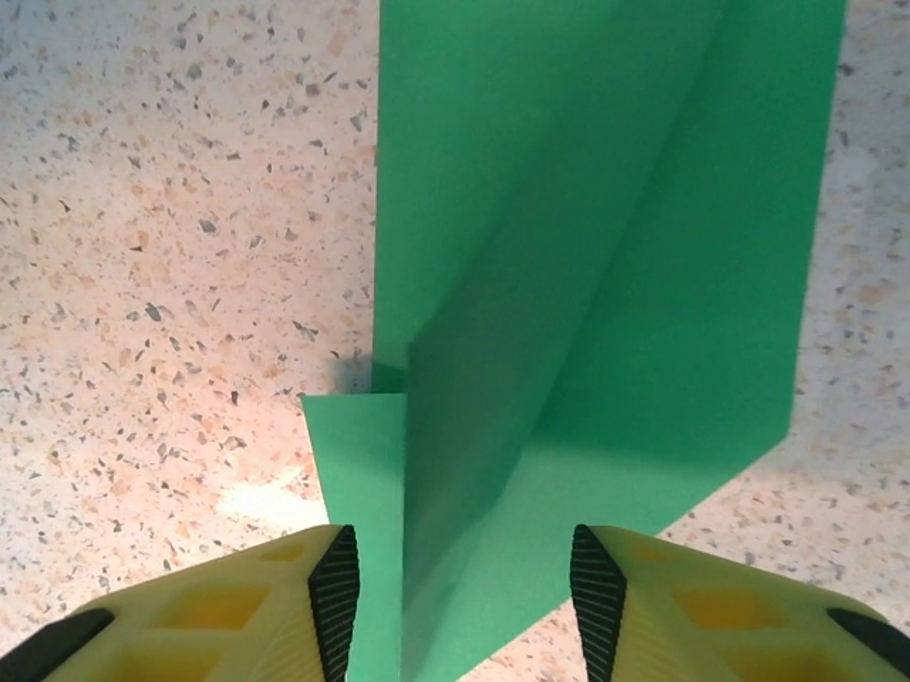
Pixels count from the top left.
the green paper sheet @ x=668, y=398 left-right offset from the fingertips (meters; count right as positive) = 0.046
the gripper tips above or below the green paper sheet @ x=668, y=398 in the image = below
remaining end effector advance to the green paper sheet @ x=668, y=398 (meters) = 0.038
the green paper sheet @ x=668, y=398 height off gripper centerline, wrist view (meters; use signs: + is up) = 0.007
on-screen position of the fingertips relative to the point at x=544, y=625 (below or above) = above
